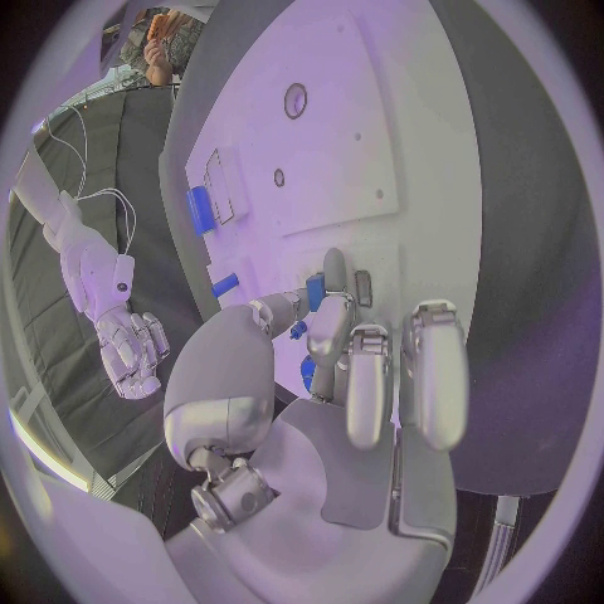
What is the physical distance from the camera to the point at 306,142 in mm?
103

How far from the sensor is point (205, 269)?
0.377 m

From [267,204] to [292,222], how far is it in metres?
0.037

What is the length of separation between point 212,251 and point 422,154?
0.337 metres

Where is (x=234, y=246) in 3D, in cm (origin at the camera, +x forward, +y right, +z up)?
(23.2, -10.3, 6.7)

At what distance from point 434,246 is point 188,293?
50.09 inches

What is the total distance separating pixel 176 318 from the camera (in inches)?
38.27

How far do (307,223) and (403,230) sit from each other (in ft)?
0.236

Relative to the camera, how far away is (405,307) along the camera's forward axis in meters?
0.113

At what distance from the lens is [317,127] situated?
0.305ft

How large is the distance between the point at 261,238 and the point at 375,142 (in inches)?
5.63

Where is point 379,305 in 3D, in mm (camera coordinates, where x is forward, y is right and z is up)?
(119, 55, -1)

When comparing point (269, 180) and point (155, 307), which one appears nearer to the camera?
point (269, 180)

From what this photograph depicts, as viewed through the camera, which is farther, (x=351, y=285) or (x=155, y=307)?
(x=155, y=307)

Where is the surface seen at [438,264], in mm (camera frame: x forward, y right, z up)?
(88, 84, 19)

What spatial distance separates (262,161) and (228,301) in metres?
0.221

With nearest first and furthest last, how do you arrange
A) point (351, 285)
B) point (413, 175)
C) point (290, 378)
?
point (413, 175)
point (351, 285)
point (290, 378)

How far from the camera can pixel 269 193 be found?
14.4 centimetres

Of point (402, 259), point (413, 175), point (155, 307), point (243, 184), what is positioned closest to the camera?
point (413, 175)

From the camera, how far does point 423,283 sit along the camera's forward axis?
9.9cm

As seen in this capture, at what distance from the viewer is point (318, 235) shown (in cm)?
13.7

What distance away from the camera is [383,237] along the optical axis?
105 mm
